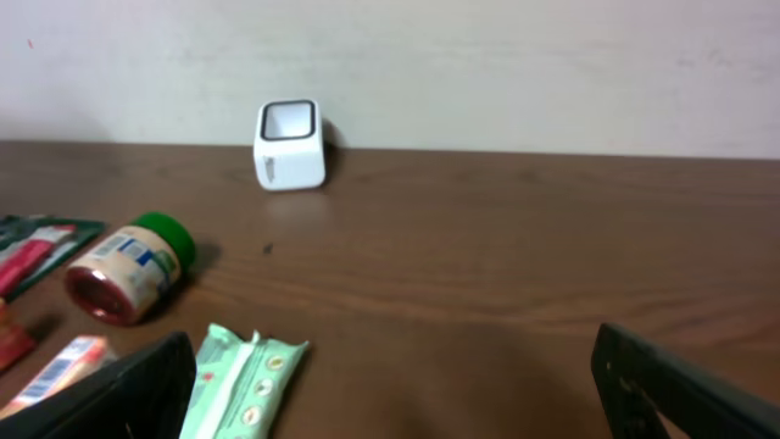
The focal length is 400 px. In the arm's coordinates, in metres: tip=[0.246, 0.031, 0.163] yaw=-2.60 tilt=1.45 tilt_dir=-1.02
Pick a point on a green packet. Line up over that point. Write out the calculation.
Green packet: at (245, 367)
Spot straight below the gripper: below the image
Error right in the image ≈ -0.105 m
Error up in the image ≈ 0.111 m
Image right, in the arm's axes = (cos(yaw), sin(yaw)) = (cos(-2.60), sin(-2.60)) = (-0.857, -0.516)
Image up, in the arm's axes = (-sin(yaw), cos(yaw)) = (0.516, -0.857)
Move = error right × image right + error up × image up = -0.105 × (-0.857, -0.516) + 0.111 × (0.516, -0.857) = (0.147, -0.041) m
Target = tip + move = (0.246, 0.031) + (0.147, -0.041) = (0.393, -0.010) m
Length of the move = √(0.147² + (-0.041)²) = 0.153 m
Already lined up (within 0.02 m)? 0.153 ≥ 0.02, so no
